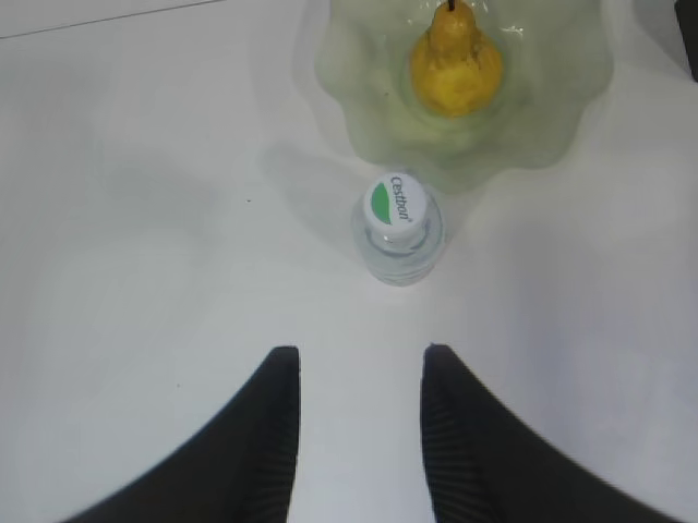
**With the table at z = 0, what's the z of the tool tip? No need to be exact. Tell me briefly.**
The tips are 0.31 metres up.

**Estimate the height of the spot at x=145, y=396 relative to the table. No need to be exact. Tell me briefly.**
Its height is 0.00 metres.

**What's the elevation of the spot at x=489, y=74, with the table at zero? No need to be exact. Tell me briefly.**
Its height is 0.05 metres.

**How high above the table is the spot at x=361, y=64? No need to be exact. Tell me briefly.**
It's 0.02 metres up.

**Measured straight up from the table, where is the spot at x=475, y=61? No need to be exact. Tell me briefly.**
It's 0.06 metres up.

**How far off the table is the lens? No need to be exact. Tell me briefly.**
It's 0.43 metres up.

